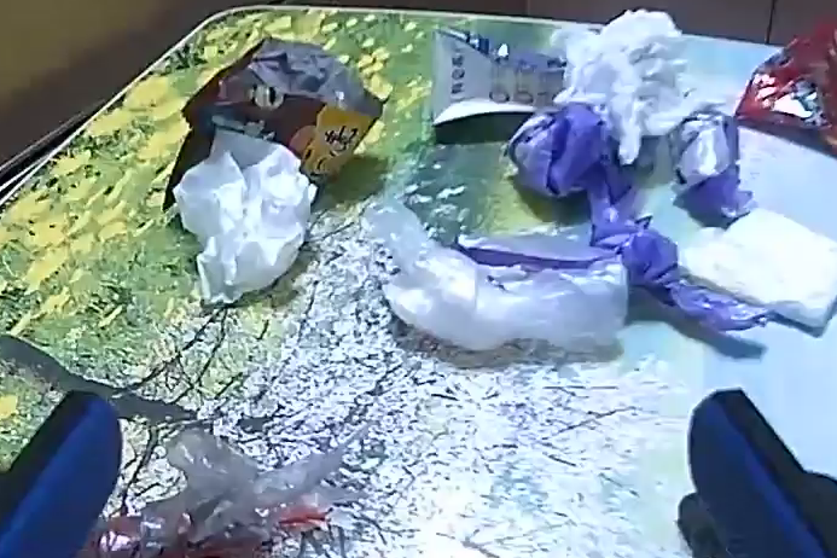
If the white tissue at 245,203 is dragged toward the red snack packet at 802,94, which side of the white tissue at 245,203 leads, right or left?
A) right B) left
A
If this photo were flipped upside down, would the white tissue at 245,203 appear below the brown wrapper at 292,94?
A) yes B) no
B
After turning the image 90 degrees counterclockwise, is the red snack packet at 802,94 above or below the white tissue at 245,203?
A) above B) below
A
